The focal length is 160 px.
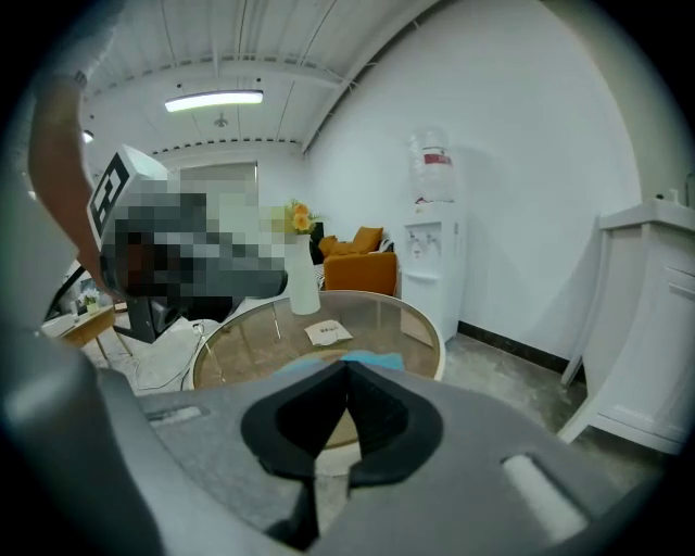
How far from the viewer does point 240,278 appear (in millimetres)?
96

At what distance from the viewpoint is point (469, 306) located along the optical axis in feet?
3.144

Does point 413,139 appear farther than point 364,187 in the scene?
No

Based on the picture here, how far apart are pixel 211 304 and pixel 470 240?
3.959 feet

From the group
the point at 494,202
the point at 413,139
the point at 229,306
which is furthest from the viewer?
the point at 413,139

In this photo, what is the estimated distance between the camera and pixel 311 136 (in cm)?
253.7

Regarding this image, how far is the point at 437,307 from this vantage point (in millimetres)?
866

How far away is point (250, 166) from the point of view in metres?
2.720

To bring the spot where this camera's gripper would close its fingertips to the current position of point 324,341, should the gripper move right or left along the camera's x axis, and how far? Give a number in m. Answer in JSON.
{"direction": "left", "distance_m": 0.049}

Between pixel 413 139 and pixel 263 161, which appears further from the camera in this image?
pixel 263 161

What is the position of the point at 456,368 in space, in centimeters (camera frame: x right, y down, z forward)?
(58.4, 49.8, 73.4)

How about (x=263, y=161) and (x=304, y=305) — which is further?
(x=263, y=161)

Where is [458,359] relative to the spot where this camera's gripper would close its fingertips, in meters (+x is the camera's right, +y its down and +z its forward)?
(0.643, 0.428, 0.686)

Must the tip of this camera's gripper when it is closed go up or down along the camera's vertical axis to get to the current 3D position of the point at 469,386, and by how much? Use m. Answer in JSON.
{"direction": "down", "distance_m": 0.475}

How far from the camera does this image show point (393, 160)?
51.17 inches

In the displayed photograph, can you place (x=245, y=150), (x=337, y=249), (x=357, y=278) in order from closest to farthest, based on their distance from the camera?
1. (x=357, y=278)
2. (x=337, y=249)
3. (x=245, y=150)

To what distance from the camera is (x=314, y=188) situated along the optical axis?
3.019m

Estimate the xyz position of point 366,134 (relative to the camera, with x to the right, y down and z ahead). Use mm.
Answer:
(192, -1636, 1508)

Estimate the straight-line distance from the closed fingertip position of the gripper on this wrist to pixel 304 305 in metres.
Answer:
0.409

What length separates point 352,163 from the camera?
6.033ft

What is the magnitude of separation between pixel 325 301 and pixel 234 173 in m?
3.741

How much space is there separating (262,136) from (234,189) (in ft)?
3.996

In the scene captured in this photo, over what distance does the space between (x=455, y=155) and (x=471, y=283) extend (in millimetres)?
860

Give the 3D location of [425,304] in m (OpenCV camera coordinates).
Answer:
(0.458, 0.164, 0.935)

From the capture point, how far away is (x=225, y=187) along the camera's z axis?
8.490ft

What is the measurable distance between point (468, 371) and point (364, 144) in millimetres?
2264

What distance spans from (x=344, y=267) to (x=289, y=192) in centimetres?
282.3
